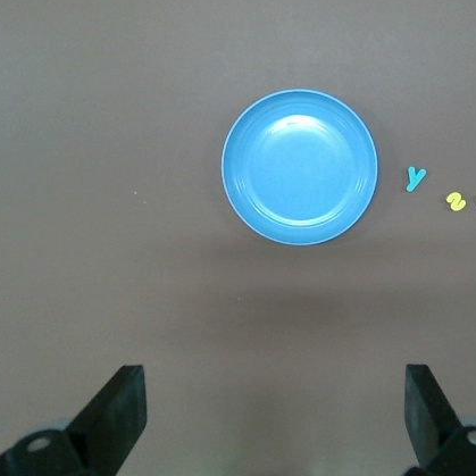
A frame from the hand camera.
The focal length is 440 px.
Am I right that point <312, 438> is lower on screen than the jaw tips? Yes.
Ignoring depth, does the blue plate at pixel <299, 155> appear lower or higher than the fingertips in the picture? In the picture, the blue plate at pixel <299, 155> appears higher than the fingertips.
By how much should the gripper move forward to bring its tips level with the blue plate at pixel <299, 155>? Around 41.7 cm forward.
